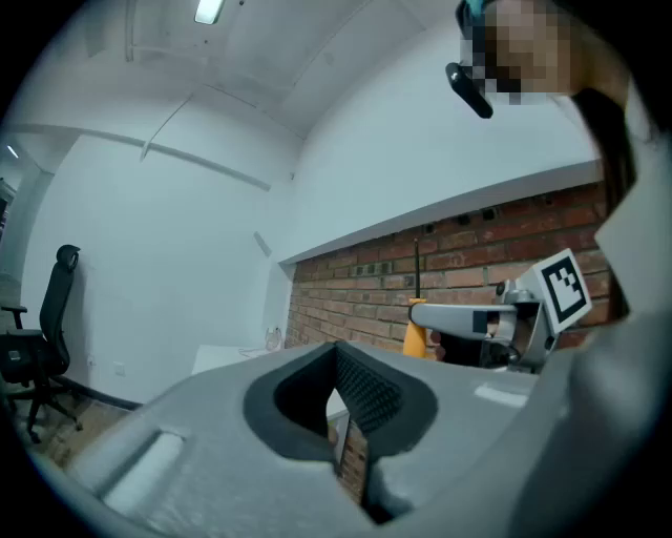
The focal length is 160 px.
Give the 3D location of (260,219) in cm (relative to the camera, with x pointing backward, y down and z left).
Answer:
(-119.6, -39.4, 61.0)

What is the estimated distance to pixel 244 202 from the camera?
1.234 m

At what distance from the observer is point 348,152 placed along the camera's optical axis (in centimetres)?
76.7

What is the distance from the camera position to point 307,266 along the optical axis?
3.758 ft

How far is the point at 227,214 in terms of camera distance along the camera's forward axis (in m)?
1.137

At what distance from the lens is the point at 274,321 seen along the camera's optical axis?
1155 mm

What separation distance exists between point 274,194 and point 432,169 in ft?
4.213

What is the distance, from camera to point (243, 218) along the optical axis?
1220 millimetres

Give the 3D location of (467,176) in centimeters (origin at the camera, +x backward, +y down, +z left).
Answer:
(-28.9, -22.4, -32.3)

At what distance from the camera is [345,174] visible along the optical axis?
2.375 feet

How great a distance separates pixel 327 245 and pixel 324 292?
11.37 inches

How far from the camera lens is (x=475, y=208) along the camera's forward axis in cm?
33.9

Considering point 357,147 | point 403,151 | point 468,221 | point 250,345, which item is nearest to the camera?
point 468,221

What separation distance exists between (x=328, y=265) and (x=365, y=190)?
0.487m

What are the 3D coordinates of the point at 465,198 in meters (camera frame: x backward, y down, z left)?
(-0.308, -0.171, -0.321)

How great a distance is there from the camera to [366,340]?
591 millimetres

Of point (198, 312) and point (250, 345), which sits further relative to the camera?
point (250, 345)

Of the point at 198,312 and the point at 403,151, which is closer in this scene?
the point at 403,151

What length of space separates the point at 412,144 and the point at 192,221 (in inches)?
57.91

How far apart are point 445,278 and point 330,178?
789 mm

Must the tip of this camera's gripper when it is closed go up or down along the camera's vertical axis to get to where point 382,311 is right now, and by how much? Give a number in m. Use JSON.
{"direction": "down", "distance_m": 0.114}

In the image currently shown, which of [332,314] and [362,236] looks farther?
[332,314]

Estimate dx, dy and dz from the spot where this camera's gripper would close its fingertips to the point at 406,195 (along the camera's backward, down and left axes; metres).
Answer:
(-0.315, -0.265, -0.203)

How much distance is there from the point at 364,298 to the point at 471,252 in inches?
16.79

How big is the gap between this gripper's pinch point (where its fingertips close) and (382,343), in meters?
0.509

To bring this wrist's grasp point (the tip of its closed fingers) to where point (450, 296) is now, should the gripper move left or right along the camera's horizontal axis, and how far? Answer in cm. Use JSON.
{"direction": "right", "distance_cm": 32.9}

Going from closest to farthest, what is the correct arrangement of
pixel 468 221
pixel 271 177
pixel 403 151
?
1. pixel 468 221
2. pixel 403 151
3. pixel 271 177
